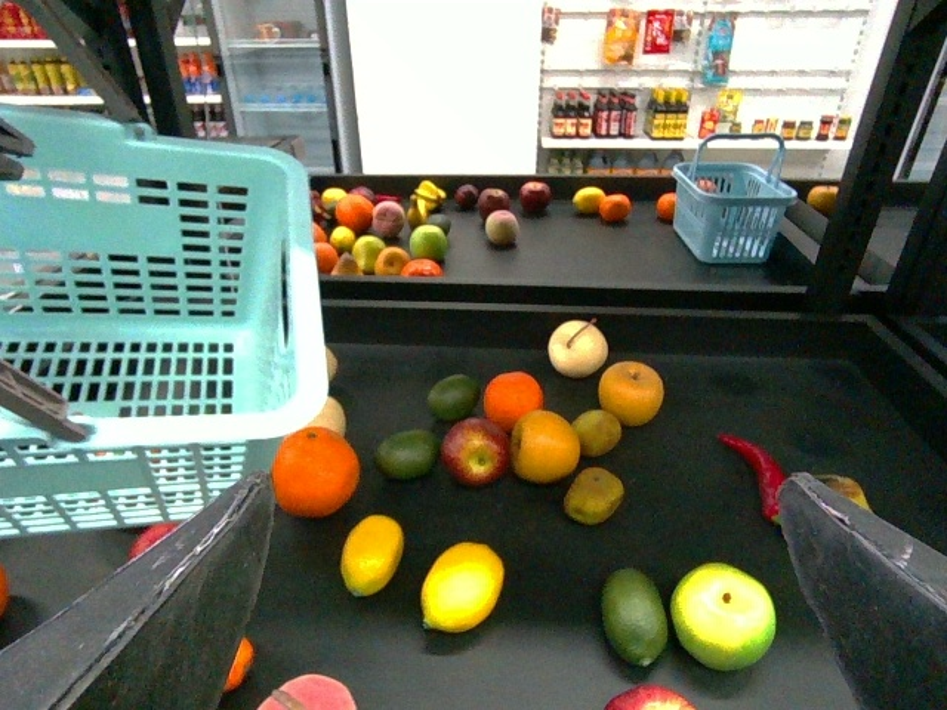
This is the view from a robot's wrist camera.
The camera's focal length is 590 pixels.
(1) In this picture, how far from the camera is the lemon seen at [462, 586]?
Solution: About 52.6cm.
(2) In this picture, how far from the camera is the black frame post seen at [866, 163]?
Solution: About 86.3cm.
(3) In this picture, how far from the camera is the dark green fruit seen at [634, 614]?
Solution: About 51.0cm.
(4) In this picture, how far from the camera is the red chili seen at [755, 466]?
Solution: About 71.3cm.
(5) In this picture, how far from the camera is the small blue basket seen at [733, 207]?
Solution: About 127.0cm.
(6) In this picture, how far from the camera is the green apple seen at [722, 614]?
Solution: About 49.5cm.
